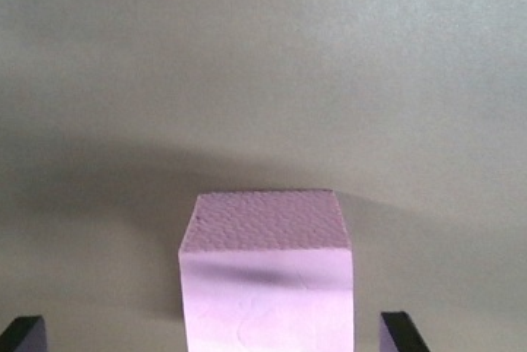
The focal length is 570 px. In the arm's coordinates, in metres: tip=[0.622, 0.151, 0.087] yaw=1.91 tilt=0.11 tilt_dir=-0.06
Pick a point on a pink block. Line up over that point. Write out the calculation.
Pink block: at (266, 257)
Going straight down, the gripper lands at: (223, 268)
Error right in the image ≈ 0.015 m
Error up in the image ≈ 0.004 m
Image right, in the arm's axes = (cos(yaw), sin(yaw)) = (cos(1.91), sin(1.91)) = (-0.333, 0.943)
Image up, in the arm's axes = (-sin(yaw), cos(yaw)) = (-0.943, -0.333)
Move = error right * image right + error up * image up = 0.015 * (-0.333, 0.943) + 0.004 * (-0.943, -0.333) = (-0.009, 0.013) m
Goal = tip + move = (0.622, 0.151) + (-0.009, 0.013) = (0.613, 0.164) m
Distance to move = sqrt((-0.009)^2 + 0.013^2) = 0.016 m
Lined up before the move (within 0.02 m)? 0.016 < 0.02, so yes
